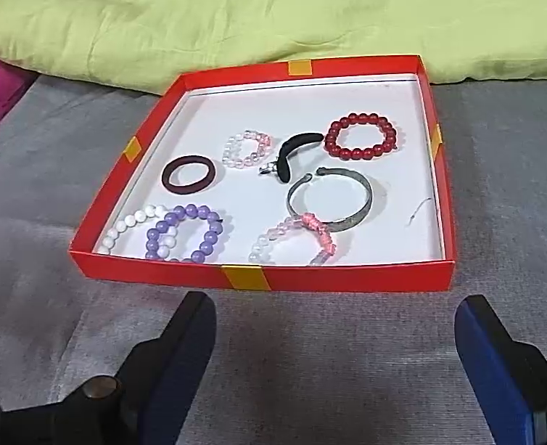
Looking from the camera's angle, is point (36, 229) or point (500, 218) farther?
point (36, 229)

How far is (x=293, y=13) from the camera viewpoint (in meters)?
0.457

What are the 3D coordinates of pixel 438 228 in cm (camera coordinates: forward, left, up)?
(29.4, -11.4, -0.5)

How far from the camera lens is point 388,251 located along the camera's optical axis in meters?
0.289

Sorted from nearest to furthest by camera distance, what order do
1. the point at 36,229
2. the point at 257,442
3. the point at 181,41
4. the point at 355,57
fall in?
1. the point at 257,442
2. the point at 36,229
3. the point at 355,57
4. the point at 181,41

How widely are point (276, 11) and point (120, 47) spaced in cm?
18.6

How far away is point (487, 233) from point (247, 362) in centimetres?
18.2

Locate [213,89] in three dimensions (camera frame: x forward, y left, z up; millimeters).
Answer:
(482, 70, 147)

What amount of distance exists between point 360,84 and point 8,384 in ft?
1.383

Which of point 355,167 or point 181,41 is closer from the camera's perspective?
point 355,167

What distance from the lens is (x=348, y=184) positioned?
1.109 feet

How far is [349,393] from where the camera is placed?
228 mm

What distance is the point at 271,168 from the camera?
0.361 metres

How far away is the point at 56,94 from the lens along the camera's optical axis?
553 mm

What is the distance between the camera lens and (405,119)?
1.265ft

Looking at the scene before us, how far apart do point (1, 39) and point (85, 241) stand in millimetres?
366

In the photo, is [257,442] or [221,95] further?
[221,95]

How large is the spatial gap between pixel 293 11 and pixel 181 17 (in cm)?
13.2

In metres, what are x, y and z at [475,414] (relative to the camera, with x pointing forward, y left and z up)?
(0.201, -0.102, -0.104)

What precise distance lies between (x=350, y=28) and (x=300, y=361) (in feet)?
1.185

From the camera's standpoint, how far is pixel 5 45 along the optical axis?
48.2 cm

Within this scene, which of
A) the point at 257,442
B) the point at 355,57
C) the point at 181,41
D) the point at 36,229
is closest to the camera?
the point at 257,442

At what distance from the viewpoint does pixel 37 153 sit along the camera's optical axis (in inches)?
18.69
